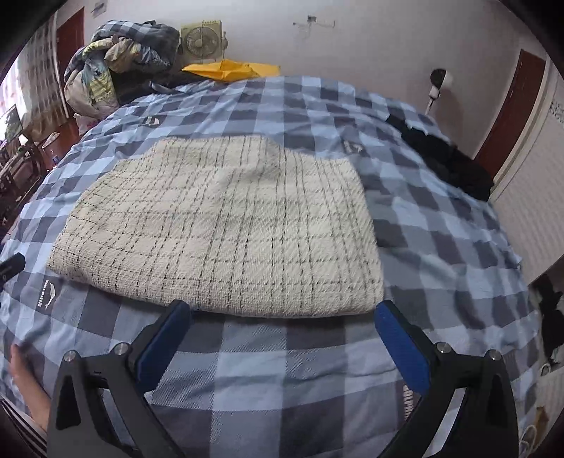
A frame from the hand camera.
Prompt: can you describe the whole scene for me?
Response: a pale, textured piece of fabric is spread out on a large surface covered in blue and white checked cloth, with two dark gripper arms with blue pads in the foreground. there's a pile of fabrics, a yellow item and a small fan-like box at the back by a plain wall. a dark item lies off to the right, near a brown door.

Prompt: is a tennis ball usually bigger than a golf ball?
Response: yes, a tennis ball is bigger than a golf ball.

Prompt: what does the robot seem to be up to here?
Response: probably folding or spreading out fabric

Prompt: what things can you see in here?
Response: cream fabric, checked cover, gripper arms, fabric pile, yellow item, dark item, doors

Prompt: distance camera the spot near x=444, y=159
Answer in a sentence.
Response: I'd estimate 50.4 cm.

